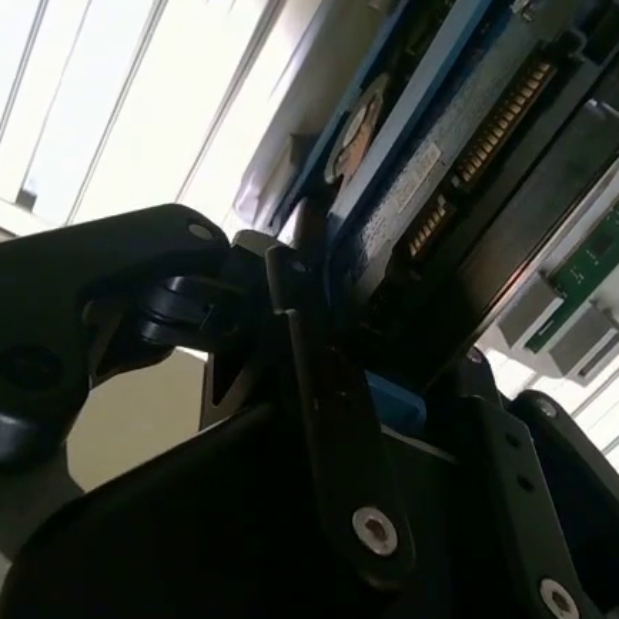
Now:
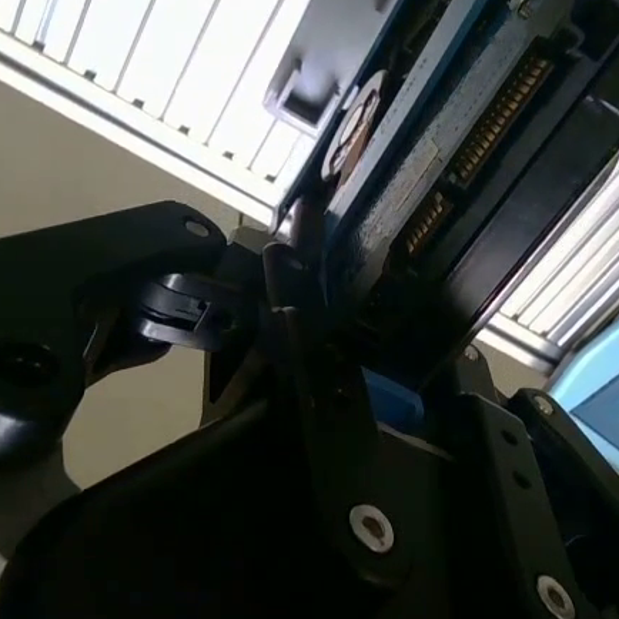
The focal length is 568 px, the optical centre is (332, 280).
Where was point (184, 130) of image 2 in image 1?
hidden
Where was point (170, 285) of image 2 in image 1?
moved
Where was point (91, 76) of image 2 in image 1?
out of view
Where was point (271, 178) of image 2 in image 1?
hidden
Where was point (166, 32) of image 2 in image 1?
[60, 86]
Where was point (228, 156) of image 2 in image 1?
hidden
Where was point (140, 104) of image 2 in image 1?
[29, 203]
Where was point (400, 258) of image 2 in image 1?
moved
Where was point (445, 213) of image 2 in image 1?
moved
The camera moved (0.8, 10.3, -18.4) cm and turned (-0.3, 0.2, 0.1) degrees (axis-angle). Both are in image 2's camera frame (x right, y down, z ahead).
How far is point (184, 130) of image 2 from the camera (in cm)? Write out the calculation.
Match in image 1: hidden, so can't triangulate
Depth ≈ 46.2 cm
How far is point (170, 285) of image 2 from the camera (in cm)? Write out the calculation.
Match in image 1: it moved, so can't triangulate
Depth ≈ 10.3 cm
